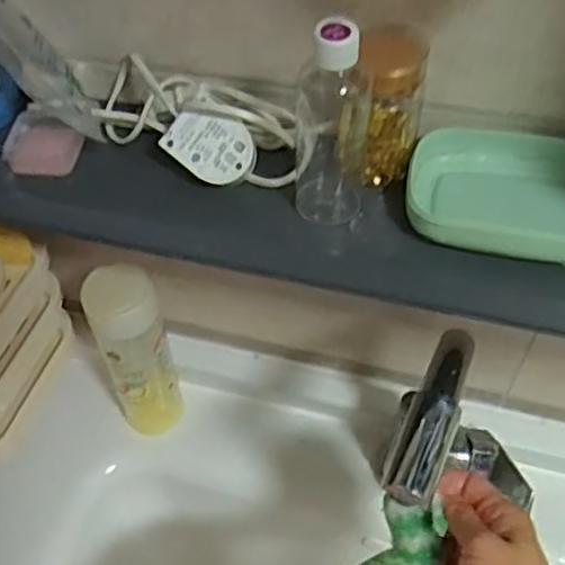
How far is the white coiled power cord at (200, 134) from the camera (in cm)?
44.8
